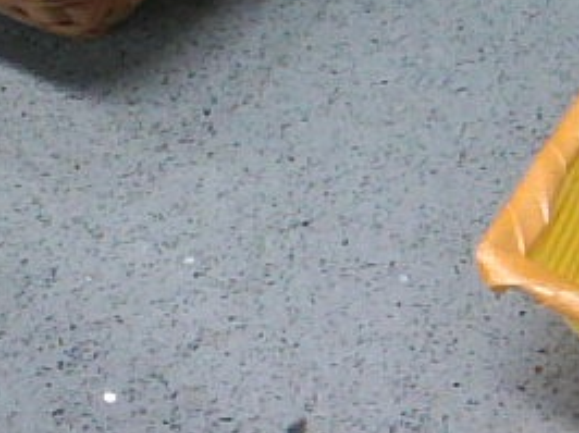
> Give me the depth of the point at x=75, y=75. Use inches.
18.5 inches
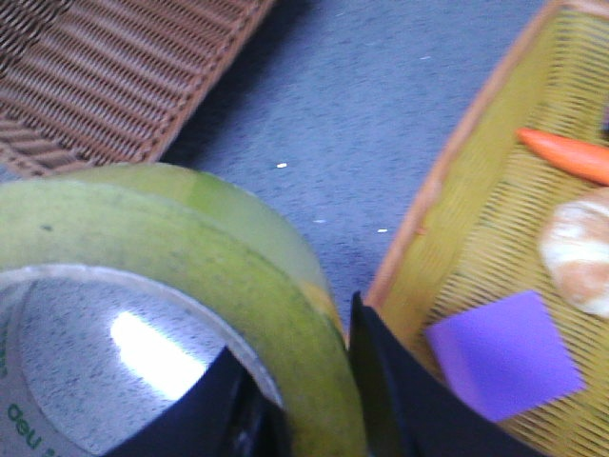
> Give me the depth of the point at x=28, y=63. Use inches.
17.7 inches
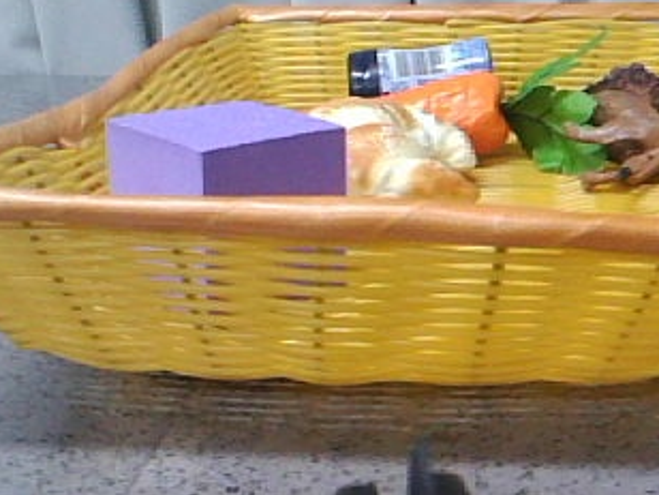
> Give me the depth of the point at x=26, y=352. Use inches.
14.9 inches
